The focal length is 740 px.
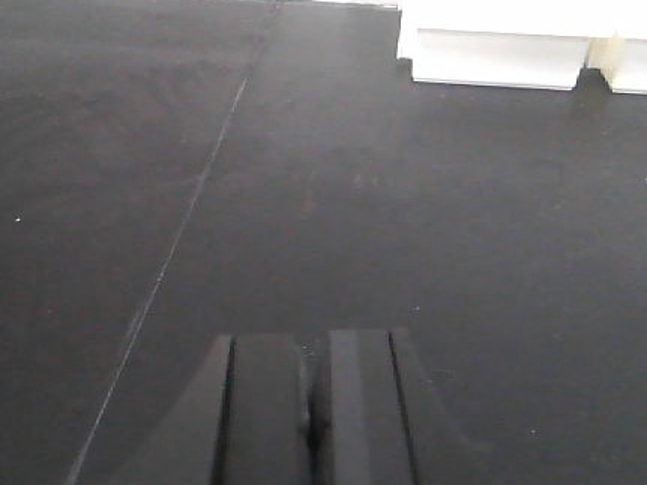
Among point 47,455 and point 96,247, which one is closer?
point 47,455

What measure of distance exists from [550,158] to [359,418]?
44.3 centimetres

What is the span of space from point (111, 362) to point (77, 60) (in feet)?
1.203

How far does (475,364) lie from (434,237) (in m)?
0.097

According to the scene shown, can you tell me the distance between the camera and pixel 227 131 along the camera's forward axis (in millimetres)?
515

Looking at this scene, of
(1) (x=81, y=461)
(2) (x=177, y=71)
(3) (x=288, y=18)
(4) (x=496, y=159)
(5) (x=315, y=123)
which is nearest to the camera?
(1) (x=81, y=461)

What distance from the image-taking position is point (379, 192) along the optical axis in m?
0.455

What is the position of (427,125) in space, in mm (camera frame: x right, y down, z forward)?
(75, -85, 534)

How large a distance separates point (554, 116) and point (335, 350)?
496mm

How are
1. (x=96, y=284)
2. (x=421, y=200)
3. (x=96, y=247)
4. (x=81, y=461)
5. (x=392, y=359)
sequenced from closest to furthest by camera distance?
(x=392, y=359), (x=81, y=461), (x=96, y=284), (x=96, y=247), (x=421, y=200)

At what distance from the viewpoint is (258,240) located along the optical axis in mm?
409

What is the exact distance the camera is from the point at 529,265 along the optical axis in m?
0.401

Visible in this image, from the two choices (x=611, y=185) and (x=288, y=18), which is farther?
(x=288, y=18)

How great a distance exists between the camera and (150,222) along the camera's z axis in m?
0.419

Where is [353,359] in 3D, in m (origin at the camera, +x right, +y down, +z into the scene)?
(0.004, 0.016, 0.101)

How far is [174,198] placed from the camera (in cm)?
44.1

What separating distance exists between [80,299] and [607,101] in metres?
0.429

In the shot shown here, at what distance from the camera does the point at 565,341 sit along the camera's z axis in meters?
0.354

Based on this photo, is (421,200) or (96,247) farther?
(421,200)

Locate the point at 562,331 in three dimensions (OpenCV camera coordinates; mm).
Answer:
(113, 42, 360)

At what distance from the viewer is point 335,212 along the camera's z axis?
1.427 feet

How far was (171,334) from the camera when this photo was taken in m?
0.346

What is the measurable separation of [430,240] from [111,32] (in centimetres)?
40.8
